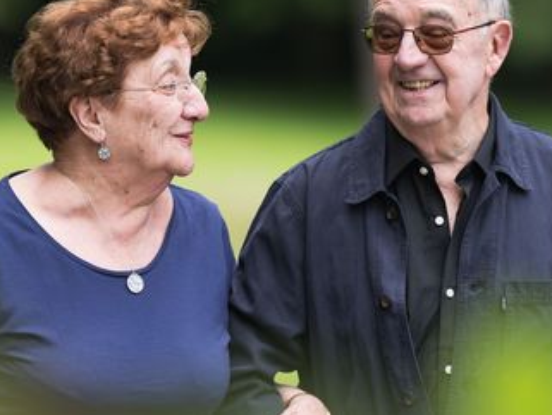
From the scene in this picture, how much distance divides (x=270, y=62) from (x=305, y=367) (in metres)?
47.2

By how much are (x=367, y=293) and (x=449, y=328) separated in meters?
0.14

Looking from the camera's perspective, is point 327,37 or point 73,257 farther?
point 327,37

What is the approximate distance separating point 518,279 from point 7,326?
0.73 meters

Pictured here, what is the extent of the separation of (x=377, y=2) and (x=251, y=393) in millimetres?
585

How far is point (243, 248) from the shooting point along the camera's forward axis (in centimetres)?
281

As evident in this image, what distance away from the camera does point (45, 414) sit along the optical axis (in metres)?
2.57

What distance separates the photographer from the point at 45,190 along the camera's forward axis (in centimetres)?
271

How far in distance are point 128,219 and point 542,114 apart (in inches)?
1469

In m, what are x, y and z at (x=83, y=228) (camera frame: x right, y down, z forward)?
(-0.28, 0.03, 2.68)

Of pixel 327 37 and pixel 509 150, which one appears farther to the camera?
pixel 327 37

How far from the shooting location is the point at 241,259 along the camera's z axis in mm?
2835

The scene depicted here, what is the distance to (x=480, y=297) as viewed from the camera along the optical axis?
2.68 metres

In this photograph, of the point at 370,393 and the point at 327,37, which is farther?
the point at 327,37

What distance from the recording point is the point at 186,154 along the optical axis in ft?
8.65

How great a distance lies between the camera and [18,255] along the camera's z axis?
2.60 metres

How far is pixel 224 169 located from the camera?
24.2 metres

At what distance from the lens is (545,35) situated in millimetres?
37820

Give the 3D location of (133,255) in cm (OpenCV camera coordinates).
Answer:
(-20, 7, 268)

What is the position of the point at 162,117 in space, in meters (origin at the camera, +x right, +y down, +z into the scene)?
(-0.16, -0.13, 2.64)

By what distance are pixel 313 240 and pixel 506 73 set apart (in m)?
42.4
